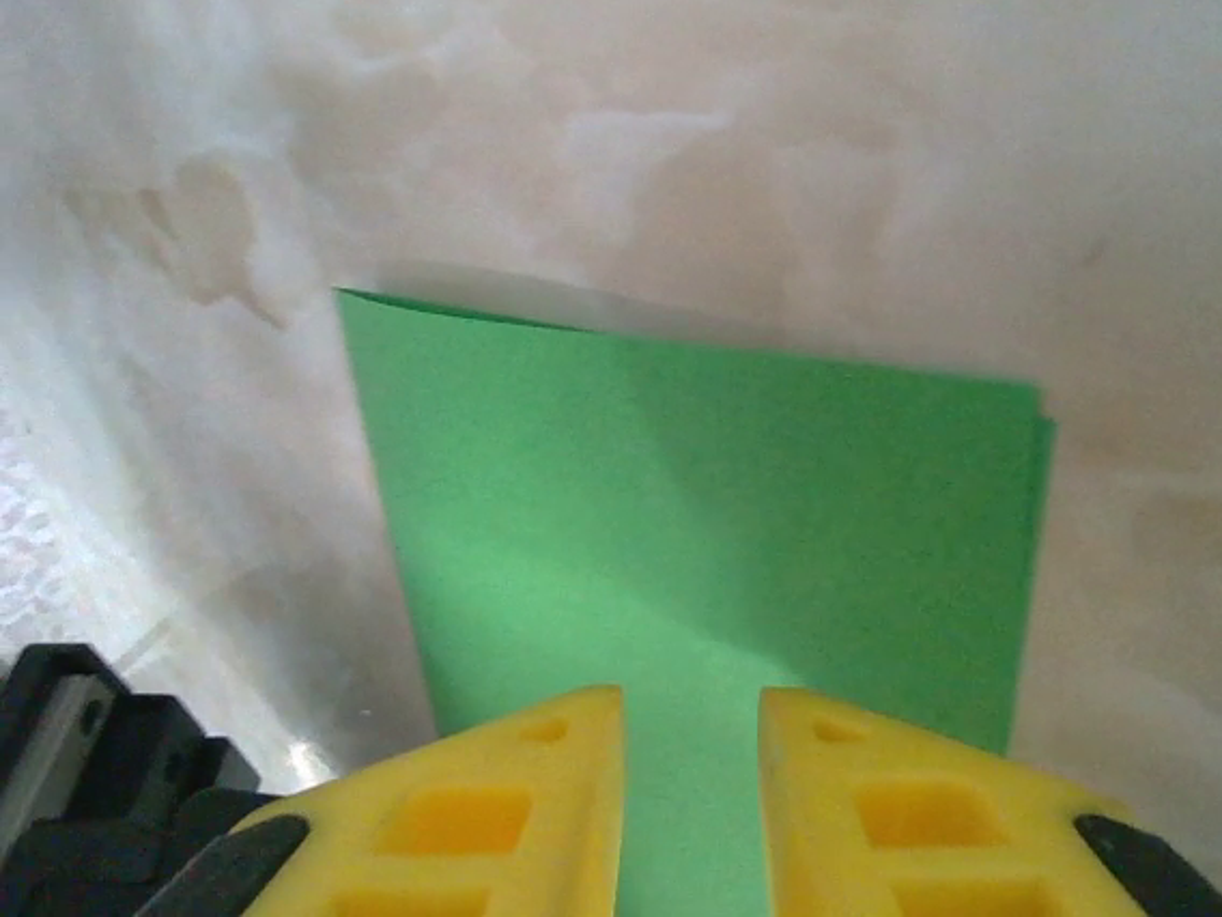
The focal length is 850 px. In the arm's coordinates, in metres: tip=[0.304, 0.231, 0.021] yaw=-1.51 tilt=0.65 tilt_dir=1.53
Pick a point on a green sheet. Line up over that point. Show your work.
Green sheet: at (680, 524)
Going straight down, the gripper lands at: (749, 676)
Offset right in the image ≈ -0.010 m
Offset up in the image ≈ 0.019 m
Image right, in the arm's axes = (cos(yaw), sin(yaw)) = (cos(-1.51), sin(-1.51)) = (0.061, -0.998)
Image up, in the arm's axes = (-sin(yaw), cos(yaw)) = (0.998, 0.061)
Move = offset right · image right + offset up · image up = -0.010 · (0.061, -0.998) + 0.019 · (0.998, 0.061) = (0.018, 0.011) m
Target = tip + move = (0.304, 0.231) + (0.018, 0.011) = (0.322, 0.242) m
Distance to move = √(0.018² + 0.011²) = 0.021 m
Lined up to begin with (within 0.02 m)? 0.021 ≥ 0.02, so no
